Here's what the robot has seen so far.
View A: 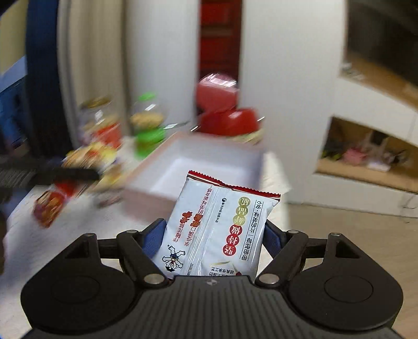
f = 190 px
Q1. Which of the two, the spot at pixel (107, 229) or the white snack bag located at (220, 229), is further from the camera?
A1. the spot at pixel (107, 229)

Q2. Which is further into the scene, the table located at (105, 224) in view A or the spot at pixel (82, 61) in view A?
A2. the spot at pixel (82, 61) in view A

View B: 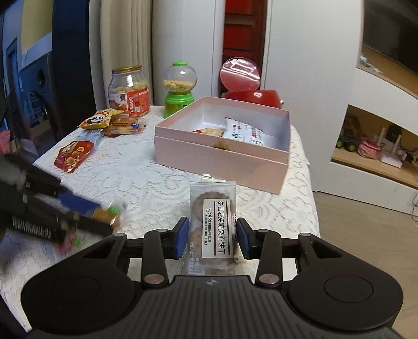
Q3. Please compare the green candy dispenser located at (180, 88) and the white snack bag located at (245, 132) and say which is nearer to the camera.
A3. the white snack bag

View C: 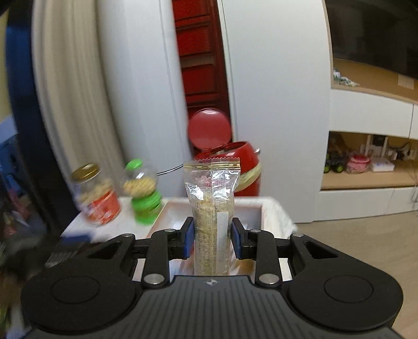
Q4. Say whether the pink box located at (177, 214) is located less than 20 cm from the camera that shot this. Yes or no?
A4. no

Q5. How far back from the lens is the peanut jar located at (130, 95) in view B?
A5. roughly 44.6 cm

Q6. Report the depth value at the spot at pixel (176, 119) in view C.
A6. roughly 78.0 cm

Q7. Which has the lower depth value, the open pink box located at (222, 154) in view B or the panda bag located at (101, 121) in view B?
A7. the open pink box

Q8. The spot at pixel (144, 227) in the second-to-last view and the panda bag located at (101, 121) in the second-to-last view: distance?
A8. roughly 29.7 cm

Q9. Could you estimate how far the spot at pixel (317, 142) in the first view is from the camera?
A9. roughly 85.7 cm

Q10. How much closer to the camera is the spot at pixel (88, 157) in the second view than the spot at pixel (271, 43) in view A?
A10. 33.3 cm

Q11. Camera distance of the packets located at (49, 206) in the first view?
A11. roughly 26.5 cm

